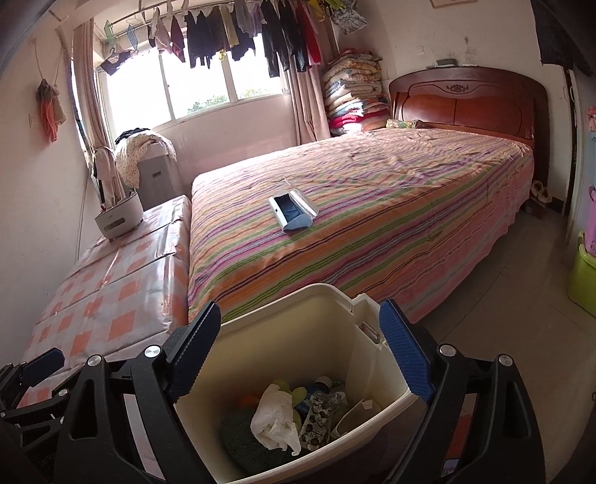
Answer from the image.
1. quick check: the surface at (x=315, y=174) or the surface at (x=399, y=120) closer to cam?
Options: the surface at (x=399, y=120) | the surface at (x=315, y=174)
the surface at (x=315, y=174)
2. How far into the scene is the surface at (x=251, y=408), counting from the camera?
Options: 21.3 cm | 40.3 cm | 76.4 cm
21.3 cm
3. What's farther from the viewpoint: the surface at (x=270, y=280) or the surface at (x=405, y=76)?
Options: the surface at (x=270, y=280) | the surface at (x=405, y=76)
the surface at (x=405, y=76)
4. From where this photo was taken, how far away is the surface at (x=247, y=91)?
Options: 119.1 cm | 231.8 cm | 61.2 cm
231.8 cm
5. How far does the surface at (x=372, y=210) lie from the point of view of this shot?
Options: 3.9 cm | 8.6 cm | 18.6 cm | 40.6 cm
40.6 cm
